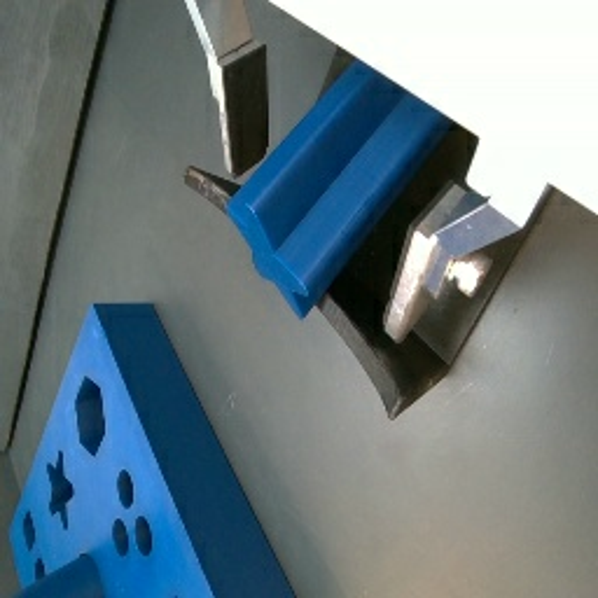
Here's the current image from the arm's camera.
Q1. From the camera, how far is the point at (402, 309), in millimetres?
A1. 122 mm or so.

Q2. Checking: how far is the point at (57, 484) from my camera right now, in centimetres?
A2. Depth: 30.2 cm.

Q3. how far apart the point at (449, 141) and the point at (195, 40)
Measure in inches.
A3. About 8.0 in apart.

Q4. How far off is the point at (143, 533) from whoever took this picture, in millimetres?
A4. I'd estimate 236 mm.

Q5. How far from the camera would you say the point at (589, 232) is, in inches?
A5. Maybe 5.7 in.

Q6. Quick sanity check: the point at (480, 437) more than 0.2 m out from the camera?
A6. nope

